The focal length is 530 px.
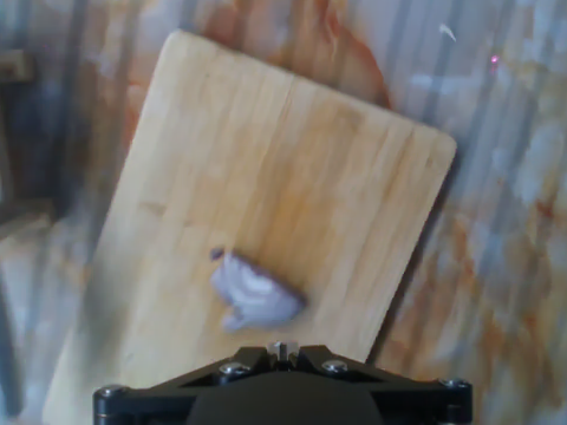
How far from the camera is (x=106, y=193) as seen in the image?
16.90 inches

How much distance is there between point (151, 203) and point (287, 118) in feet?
0.404

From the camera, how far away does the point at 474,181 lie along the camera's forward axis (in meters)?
0.434

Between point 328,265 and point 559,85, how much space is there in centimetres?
23.2

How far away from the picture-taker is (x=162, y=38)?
408 millimetres

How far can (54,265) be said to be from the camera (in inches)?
17.31

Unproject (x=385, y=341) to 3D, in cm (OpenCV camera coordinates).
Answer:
(8.8, 11.1, 46.0)

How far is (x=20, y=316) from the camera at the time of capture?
1.467ft

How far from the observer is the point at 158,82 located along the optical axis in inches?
15.58

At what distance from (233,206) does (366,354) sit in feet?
0.546

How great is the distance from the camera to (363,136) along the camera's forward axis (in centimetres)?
40.8

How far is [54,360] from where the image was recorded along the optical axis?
17.91 inches

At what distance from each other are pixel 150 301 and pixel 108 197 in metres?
0.090

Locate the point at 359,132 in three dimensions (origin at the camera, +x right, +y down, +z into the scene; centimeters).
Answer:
(5.8, -6.1, 40.7)

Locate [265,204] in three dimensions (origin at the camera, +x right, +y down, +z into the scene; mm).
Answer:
(-14, -6, 416)

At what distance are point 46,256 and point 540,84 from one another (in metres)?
0.419

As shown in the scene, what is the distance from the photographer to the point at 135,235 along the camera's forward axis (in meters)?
0.417

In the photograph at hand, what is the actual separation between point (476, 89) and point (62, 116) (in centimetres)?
32.5

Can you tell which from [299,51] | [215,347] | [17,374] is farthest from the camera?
[215,347]

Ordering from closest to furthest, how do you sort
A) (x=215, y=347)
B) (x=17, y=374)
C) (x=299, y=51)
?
1. (x=17, y=374)
2. (x=299, y=51)
3. (x=215, y=347)

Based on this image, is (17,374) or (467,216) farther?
(467,216)

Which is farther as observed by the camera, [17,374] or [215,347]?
[215,347]

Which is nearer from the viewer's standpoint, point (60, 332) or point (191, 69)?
point (191, 69)
